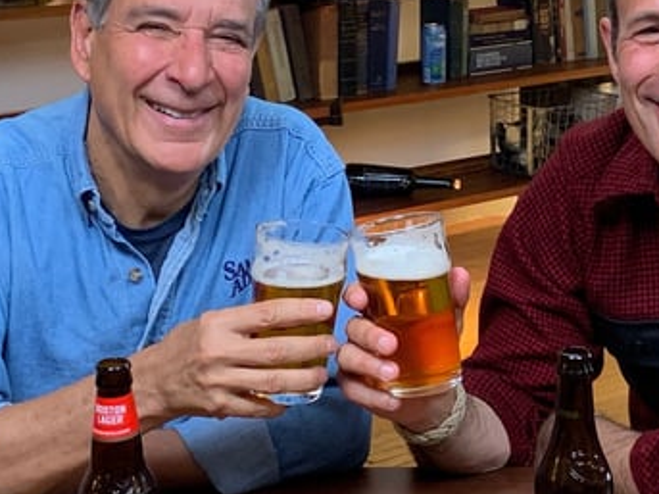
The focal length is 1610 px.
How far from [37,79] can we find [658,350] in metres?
3.17

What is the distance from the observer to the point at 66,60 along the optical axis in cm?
478

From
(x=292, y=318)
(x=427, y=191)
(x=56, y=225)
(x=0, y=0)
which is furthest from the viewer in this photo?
(x=427, y=191)

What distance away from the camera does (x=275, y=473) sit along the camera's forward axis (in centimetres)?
163

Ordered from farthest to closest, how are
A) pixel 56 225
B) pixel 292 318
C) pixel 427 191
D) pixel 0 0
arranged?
pixel 427 191 → pixel 0 0 → pixel 56 225 → pixel 292 318

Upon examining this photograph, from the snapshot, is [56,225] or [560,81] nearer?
[56,225]

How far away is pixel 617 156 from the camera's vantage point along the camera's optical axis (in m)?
1.88

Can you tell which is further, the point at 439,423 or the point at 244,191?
the point at 244,191

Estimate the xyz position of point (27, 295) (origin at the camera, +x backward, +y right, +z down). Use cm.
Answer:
(-175, -32, 5)

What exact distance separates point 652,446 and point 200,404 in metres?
0.45

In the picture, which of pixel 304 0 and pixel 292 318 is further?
pixel 304 0

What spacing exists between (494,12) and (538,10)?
0.57ft

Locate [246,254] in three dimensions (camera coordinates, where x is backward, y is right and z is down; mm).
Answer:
(-1861, -95, 9)

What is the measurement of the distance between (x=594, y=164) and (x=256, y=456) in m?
0.58

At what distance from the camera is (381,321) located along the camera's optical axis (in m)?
1.41

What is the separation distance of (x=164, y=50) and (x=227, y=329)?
1.45ft

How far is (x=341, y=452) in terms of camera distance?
1660 mm

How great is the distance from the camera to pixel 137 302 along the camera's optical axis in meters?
1.80

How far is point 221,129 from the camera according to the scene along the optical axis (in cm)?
176

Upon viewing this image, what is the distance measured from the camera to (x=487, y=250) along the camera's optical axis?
5.38 m

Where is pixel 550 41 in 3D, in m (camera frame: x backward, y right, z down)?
(-5.29, 0.73, -0.68)

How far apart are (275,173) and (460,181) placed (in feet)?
10.6

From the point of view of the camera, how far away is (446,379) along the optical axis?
1.45 m
